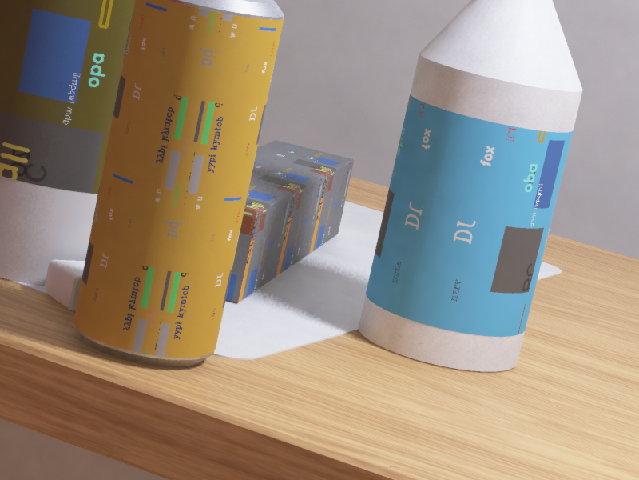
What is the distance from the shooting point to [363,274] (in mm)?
906

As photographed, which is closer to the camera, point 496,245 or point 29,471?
point 496,245

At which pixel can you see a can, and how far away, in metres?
(176, 178), 0.669 metres

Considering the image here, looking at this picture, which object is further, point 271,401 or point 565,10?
point 565,10

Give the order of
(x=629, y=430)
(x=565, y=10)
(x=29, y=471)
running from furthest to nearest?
(x=29, y=471) > (x=565, y=10) > (x=629, y=430)

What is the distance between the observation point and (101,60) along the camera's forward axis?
2.446 ft

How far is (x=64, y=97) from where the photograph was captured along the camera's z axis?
2.448ft

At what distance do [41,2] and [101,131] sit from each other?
0.06 metres

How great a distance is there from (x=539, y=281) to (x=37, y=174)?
322mm

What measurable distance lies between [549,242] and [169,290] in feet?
1.48

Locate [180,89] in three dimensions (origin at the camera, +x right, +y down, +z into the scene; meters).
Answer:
(-0.048, -0.052, 0.663)

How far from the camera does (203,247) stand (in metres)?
0.68

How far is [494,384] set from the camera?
765 mm

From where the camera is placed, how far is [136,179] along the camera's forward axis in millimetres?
673

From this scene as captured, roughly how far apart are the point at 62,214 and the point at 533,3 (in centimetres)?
20.4

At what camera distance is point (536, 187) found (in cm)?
76.5

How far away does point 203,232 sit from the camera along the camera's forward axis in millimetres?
677

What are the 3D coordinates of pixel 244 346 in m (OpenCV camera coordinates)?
(-0.029, 0.041, 0.738)
